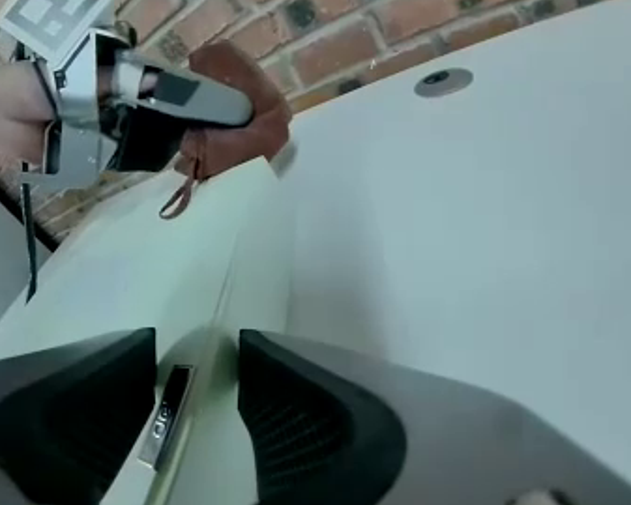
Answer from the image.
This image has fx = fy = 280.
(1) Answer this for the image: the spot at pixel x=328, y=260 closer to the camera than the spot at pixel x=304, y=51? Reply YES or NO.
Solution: YES
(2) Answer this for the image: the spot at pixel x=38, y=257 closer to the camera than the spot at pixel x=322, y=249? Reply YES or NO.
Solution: NO
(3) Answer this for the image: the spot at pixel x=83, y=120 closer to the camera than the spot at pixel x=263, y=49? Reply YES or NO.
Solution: YES
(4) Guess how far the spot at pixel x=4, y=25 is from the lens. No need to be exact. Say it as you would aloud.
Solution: six centimetres
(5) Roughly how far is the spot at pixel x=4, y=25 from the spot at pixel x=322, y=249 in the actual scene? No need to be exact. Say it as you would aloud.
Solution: twenty-six centimetres
